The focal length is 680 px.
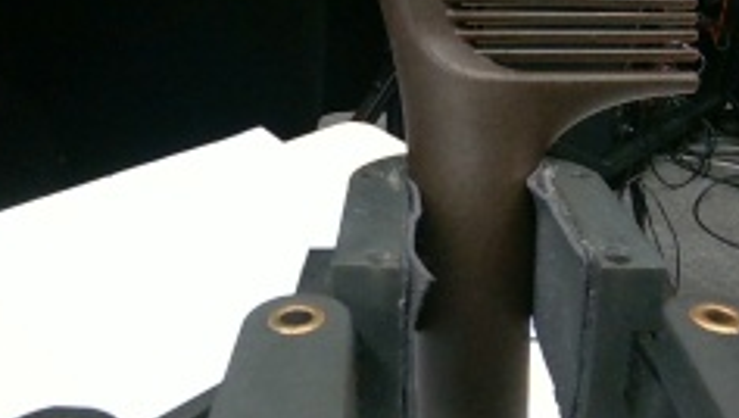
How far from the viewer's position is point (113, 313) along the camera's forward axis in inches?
14.69

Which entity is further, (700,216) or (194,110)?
(700,216)

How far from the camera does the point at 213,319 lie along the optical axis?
36.8 cm

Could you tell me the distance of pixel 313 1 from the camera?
2.945 ft

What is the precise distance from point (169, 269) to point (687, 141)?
5.890ft

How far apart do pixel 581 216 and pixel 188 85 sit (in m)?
0.782

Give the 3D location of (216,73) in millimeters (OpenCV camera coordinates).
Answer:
(-185, -166, 833)

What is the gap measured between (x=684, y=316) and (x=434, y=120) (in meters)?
0.041

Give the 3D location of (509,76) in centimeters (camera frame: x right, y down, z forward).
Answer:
(1.9, -1.7, 8.8)

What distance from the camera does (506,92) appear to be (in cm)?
8.8

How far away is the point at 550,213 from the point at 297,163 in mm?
429

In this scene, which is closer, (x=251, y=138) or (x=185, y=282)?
(x=185, y=282)

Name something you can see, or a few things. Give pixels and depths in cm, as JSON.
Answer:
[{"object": "comb", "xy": [487, 113], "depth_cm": 8.9}]

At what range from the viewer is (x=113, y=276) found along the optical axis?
40.0cm

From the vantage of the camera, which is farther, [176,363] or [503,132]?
[176,363]

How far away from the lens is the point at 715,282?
54.26 inches

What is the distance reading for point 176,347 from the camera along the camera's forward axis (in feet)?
1.153

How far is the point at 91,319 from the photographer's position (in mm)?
371
